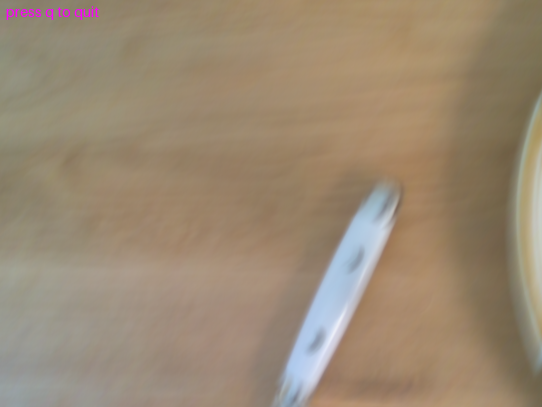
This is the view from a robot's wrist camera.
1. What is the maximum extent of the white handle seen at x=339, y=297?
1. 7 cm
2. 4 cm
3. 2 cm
1
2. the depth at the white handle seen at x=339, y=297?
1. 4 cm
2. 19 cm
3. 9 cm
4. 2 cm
2
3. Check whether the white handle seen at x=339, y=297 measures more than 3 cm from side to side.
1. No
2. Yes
1
